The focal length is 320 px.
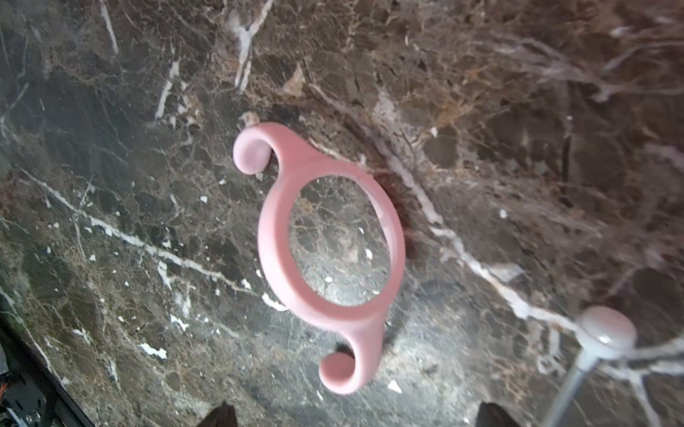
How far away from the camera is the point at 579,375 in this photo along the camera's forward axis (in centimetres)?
13.2

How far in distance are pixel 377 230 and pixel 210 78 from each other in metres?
0.134

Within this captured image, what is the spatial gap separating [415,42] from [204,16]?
130mm

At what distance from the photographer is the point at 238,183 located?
20.3 cm

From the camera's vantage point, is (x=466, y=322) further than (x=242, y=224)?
No

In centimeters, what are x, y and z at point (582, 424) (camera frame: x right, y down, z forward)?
(10.7, 8.8, 13.3)

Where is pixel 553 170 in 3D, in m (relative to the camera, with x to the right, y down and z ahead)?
(0.087, -0.016, 0.131)

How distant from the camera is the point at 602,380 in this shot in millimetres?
129

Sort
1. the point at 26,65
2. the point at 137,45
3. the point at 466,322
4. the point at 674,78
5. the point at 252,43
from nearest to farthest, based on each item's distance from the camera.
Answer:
the point at 674,78 → the point at 466,322 → the point at 252,43 → the point at 137,45 → the point at 26,65

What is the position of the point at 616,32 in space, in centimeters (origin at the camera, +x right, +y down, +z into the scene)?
(10.0, -6.1, 11.9)

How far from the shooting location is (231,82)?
0.644 ft

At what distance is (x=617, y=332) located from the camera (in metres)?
0.122

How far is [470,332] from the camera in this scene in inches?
5.93

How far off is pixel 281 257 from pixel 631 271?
13.6 cm

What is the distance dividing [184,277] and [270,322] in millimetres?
77

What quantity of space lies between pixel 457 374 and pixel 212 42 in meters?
0.220

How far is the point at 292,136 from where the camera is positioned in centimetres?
15.2

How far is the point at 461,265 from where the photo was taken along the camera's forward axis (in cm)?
15.0

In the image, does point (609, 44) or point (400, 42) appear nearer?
point (609, 44)

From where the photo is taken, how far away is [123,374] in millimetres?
281

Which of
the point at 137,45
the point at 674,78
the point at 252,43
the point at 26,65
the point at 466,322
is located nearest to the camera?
the point at 674,78

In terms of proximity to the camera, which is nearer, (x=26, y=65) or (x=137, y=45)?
(x=137, y=45)

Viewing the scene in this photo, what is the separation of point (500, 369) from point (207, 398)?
8.20 inches
